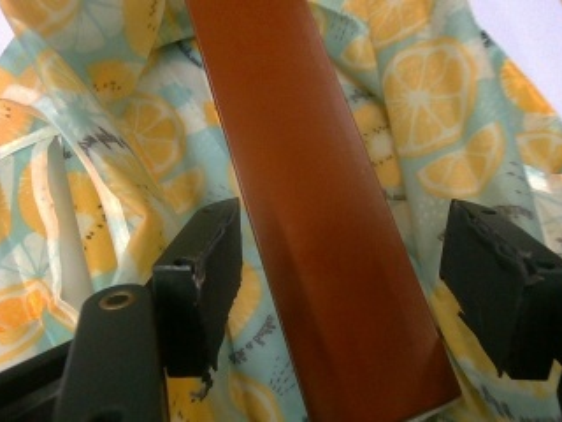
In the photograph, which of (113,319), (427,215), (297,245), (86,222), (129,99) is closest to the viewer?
(113,319)

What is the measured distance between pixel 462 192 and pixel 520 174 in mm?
19

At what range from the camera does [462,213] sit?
0.285 ft

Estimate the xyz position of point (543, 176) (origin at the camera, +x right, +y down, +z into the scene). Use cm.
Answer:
(10.2, -1.3, 14.2)

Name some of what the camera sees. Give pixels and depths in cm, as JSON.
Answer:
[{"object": "lemon-print bag", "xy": [452, 115], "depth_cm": 14.1}, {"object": "brown box", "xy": [311, 203], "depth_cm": 11.8}]

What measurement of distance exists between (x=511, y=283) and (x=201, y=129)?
6.54 inches

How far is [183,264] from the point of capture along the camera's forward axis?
0.238ft

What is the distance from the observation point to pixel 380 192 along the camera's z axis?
123 millimetres

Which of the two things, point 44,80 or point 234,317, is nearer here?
point 44,80

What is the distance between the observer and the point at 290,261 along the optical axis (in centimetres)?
11.0

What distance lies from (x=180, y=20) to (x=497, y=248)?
0.188 meters

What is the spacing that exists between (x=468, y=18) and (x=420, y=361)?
4.96 inches

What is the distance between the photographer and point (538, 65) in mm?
237

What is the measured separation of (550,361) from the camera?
0.226 feet

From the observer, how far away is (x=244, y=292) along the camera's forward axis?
0.177 m

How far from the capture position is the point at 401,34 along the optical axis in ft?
0.539

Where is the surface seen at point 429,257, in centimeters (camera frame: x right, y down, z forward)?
(4.9, 1.5, 12.4)

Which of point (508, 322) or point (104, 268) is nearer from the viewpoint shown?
point (508, 322)
